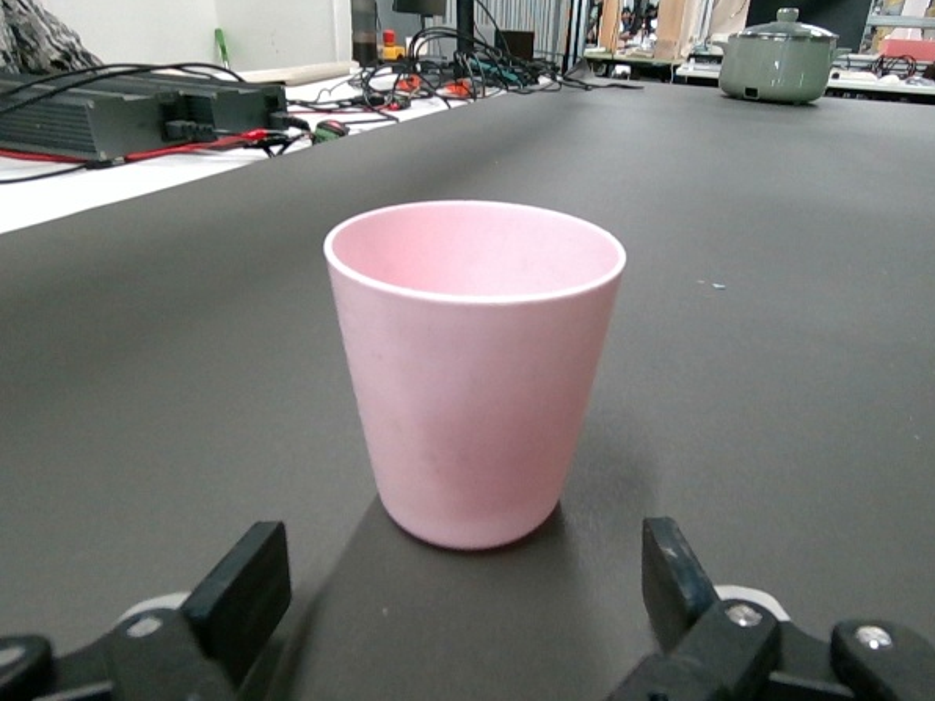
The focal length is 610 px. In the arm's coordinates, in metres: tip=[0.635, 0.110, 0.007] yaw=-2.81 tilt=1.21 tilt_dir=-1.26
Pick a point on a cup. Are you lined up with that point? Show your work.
Cup: pixel (476, 305)
Going straight down, the gripper lands at: (468, 561)
Error right in the picture ≈ 0.002 m
Error up in the picture ≈ -0.010 m, after correcting for the viewing angle (in raw pixels, the point is above the landing spot)
Picture right, in the arm's axes = (cos(yaw), sin(yaw)) = (cos(-2.81), sin(-2.81)) = (-0.946, -0.326)
Picture up, in the arm's axes = (-sin(yaw), cos(yaw)) = (0.326, -0.946)
Move = error right × picture right + error up × picture up = 0.002 × (-0.946, -0.326) + (-0.010) × (0.326, -0.946) = (-0.005, 0.009) m
Goal = tip + move = (0.635, 0.110) + (-0.005, 0.009) = (0.630, 0.119) m
Length of the move = √((-0.005)² + 0.009²) = 0.010 m
Lined up (within 0.02 m)? 0.010 < 0.02, so yes
